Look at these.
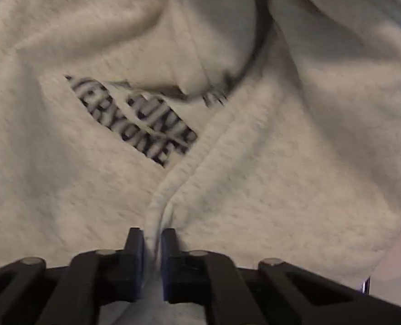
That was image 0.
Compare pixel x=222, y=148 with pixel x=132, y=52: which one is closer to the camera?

pixel x=222, y=148

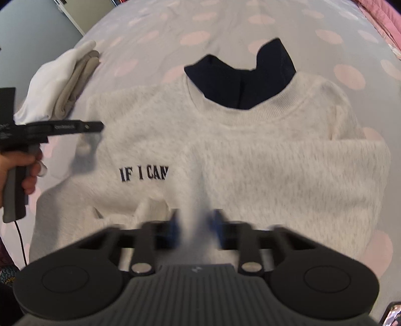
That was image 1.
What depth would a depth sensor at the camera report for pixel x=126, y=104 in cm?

26.3

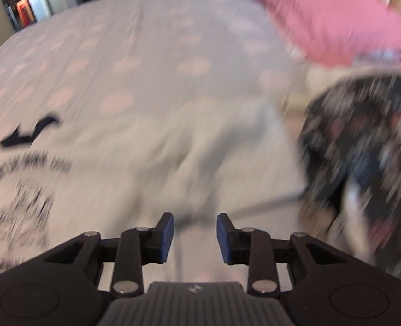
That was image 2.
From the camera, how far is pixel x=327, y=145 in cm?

25.2

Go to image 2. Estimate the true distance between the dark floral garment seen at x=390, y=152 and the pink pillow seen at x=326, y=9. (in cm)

53.6

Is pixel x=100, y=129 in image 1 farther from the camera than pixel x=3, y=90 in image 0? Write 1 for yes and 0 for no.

1

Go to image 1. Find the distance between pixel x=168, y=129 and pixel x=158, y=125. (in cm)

2.1

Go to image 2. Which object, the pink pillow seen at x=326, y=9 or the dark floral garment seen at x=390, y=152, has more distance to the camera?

pink pillow

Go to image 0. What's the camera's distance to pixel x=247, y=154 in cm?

16.2

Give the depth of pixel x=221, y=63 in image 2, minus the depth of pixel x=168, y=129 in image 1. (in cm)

29.1

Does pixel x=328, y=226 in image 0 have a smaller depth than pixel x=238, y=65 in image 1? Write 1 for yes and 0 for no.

1

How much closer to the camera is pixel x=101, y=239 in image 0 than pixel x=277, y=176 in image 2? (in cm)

14.6

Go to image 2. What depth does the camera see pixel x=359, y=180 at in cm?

21.3

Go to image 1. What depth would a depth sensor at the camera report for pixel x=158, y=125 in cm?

22.7

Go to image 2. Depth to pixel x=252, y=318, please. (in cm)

4.5

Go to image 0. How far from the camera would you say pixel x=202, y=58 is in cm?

18.2

